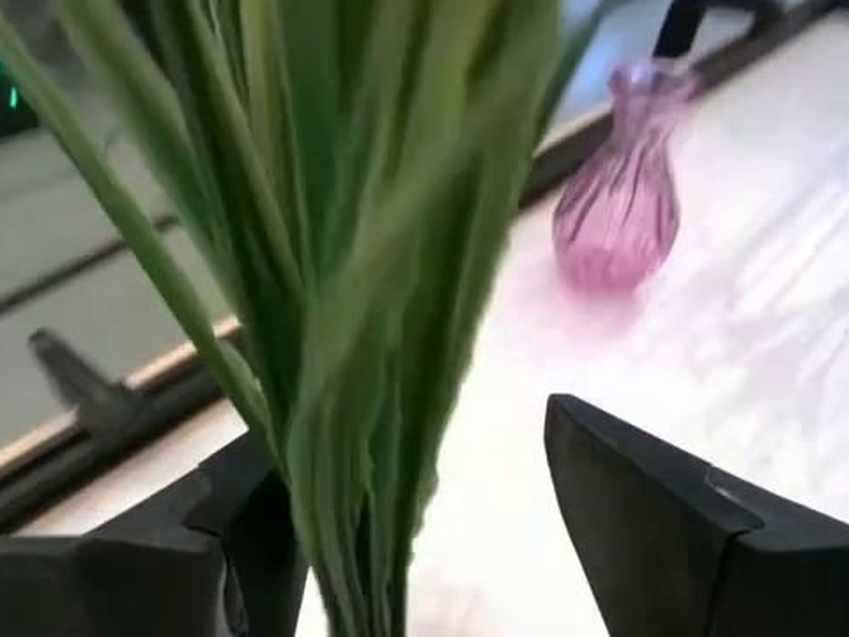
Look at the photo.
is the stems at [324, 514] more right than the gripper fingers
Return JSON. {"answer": false}
